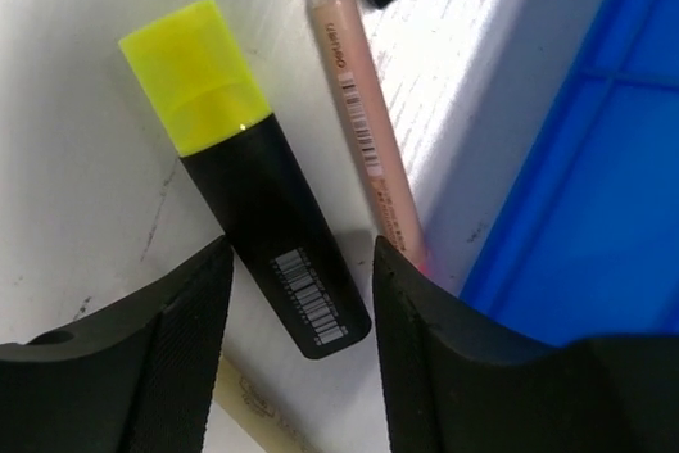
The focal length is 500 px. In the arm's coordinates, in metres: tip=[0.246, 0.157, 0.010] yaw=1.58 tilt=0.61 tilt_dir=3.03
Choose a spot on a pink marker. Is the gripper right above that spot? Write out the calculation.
Pink marker: at (336, 16)
Spot straight below the gripper: (300, 246)
Gap right in the picture ≈ 0.009 m
Gap up in the picture ≈ 0.065 m
Picture right, in the arm's axes = (cos(yaw), sin(yaw)) = (cos(1.58), sin(1.58)) = (-0.009, 1.000)
Picture up, in the arm's axes = (-sin(yaw), cos(yaw)) = (-1.000, -0.009)
Move = gap right × picture right + gap up × picture up = 0.009 × (-0.009, 1.000) + 0.065 × (-1.000, -0.009) = (-0.065, 0.008) m
Goal = tip + move = (0.246, 0.157) + (-0.065, 0.008) = (0.181, 0.165) m
Distance to move = √((-0.065)² + 0.008²) = 0.065 m
Lined up (within 0.02 m)? 0.065 ≥ 0.02, so no
